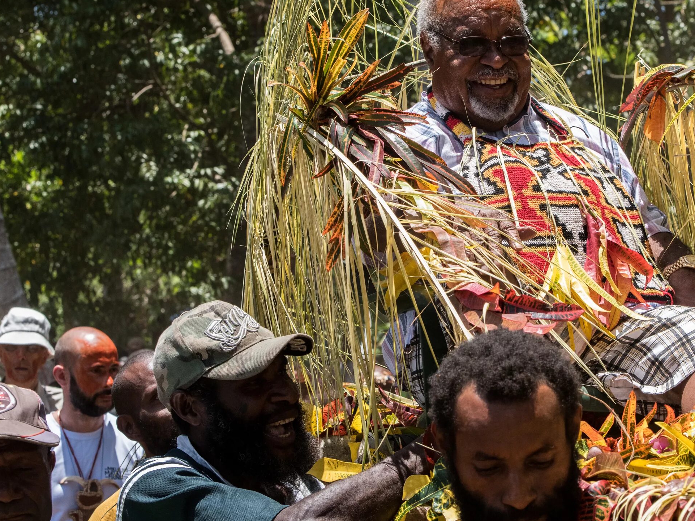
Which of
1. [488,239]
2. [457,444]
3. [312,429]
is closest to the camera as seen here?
[457,444]

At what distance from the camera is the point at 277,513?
2.44m

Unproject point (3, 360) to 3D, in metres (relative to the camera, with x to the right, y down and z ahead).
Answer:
(-1.79, 0.52, 5.49)

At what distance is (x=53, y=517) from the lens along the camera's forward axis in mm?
4256

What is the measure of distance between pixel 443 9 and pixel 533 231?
81 cm

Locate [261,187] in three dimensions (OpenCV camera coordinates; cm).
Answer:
(-25, -22, 311)

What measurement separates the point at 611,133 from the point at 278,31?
47.5 inches

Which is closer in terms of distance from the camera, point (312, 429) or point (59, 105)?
point (312, 429)

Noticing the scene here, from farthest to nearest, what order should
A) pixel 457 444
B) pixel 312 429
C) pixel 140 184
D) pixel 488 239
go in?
pixel 140 184 > pixel 312 429 > pixel 488 239 > pixel 457 444

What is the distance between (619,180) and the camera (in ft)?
10.8

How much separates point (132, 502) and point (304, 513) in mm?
455

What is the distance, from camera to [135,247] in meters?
11.3

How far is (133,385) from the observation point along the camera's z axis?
3.79 meters

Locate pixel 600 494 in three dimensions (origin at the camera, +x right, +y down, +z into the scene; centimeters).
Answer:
(53, 49, 221)

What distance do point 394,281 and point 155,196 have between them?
7.53 meters

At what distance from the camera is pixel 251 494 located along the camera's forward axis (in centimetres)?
249

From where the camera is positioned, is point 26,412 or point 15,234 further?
point 15,234

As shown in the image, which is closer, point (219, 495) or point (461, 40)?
point (219, 495)

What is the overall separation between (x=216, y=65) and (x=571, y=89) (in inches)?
144

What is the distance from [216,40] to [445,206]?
8.22 m

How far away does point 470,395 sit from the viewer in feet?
7.11

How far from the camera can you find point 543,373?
218cm

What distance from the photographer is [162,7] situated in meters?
10.7
